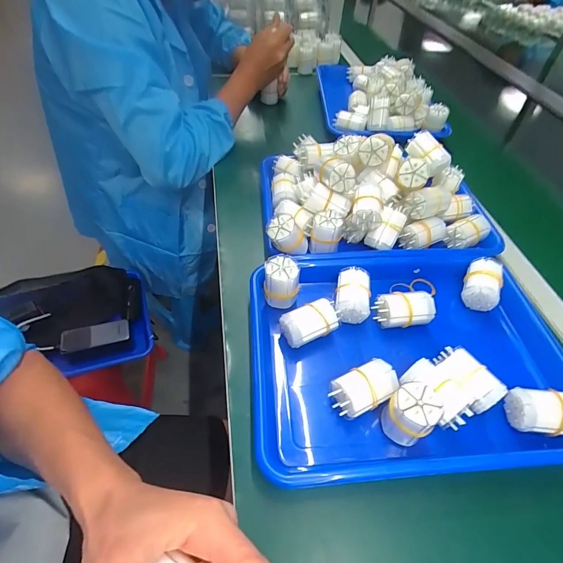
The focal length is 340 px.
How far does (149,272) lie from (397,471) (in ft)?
2.603

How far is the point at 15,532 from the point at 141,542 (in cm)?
25.1

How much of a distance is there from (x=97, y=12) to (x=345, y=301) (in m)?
0.542

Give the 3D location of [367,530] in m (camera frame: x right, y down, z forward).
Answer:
(0.072, 0.207, 0.285)

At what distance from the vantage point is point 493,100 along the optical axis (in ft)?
7.139

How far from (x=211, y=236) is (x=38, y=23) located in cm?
46.4

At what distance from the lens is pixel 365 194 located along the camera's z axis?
1.487ft

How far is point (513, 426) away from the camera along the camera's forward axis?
1.088 ft

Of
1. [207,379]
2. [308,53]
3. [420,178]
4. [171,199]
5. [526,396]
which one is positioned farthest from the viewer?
[207,379]

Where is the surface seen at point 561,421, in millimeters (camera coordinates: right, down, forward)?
(254, 127, 311)

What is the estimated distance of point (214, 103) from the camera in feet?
2.014

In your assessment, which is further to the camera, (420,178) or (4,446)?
(420,178)

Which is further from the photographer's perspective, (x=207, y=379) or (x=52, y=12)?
(x=207, y=379)

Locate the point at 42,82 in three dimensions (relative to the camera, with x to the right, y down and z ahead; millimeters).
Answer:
(-424, -352, 607)

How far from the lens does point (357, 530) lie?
0.285 m

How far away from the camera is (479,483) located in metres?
0.302

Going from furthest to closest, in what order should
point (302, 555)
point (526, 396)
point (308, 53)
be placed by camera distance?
point (308, 53) → point (526, 396) → point (302, 555)

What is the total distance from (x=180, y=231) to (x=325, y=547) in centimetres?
66.3

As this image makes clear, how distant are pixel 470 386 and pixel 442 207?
0.855 feet

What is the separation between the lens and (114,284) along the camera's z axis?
816 millimetres

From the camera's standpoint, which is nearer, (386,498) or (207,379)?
(386,498)

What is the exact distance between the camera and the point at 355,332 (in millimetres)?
401

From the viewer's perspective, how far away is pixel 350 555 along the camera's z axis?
275 millimetres
